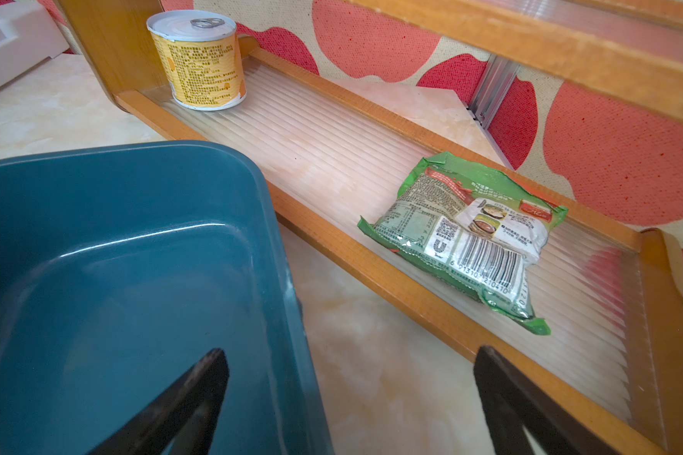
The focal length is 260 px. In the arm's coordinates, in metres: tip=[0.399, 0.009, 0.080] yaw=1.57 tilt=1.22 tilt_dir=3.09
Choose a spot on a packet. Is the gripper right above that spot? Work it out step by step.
Packet: pixel (468, 236)
Spot straight below the gripper: (333, 399)
Gap right in the picture ~ 0.081 m
Gap up in the picture ~ 0.079 m
Picture right, in the arm's axes = (cos(yaw), sin(yaw)) = (cos(1.57), sin(1.57)) = (0.001, 1.000)
Picture up, in the arm's axes = (-sin(yaw), cos(yaw)) = (-1.000, 0.001)
Move = gap right * picture right + gap up * picture up = 0.081 * (0.001, 1.000) + 0.079 * (-1.000, 0.001) = (-0.079, 0.081) m
Target = tip + move = (0.399, 0.009) + (-0.079, 0.081) = (0.320, 0.090) m
Distance to move = sqrt((-0.079)**2 + 0.081**2) = 0.113 m
Lined up (within 0.02 m)? 0.113 >= 0.02, so no
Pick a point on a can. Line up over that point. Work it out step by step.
Can: pixel (196, 61)
Spot straight below the gripper: (333, 399)
Gap right in the picture ~ -0.143 m
Gap up in the picture ~ 0.231 m
Picture right, in the arm's axes = (cos(yaw), sin(yaw)) = (cos(1.57), sin(1.57)) = (0.001, 1.000)
Picture up, in the arm's axes = (-sin(yaw), cos(yaw)) = (-1.000, 0.001)
Move = gap right * picture right + gap up * picture up = -0.143 * (0.001, 1.000) + 0.231 * (-1.000, 0.001) = (-0.231, -0.143) m
Target = tip + move = (0.399, 0.009) + (-0.231, -0.143) = (0.168, -0.134) m
Distance to move = sqrt((-0.231)**2 + (-0.143)**2) = 0.272 m
Lined up before the move (within 0.02 m)? 0.272 >= 0.02, so no
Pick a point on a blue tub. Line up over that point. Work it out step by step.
Blue tub: pixel (137, 149)
Spot straight below the gripper: (333, 399)
Gap right in the picture ~ -0.131 m
Gap up in the picture ~ 0.107 m
Picture right, in the arm's axes = (cos(yaw), sin(yaw)) = (cos(1.57), sin(1.57)) = (0.001, 1.000)
Picture up, in the arm's axes = (-sin(yaw), cos(yaw)) = (-1.000, 0.001)
Move = gap right * picture right + gap up * picture up = -0.131 * (0.001, 1.000) + 0.107 * (-1.000, 0.001) = (-0.107, -0.131) m
Target = tip + move = (0.399, 0.009) + (-0.107, -0.131) = (0.292, -0.122) m
Distance to move = sqrt((-0.107)**2 + (-0.131)**2) = 0.169 m
Lined up before the move (within 0.02 m)? 0.169 >= 0.02, so no
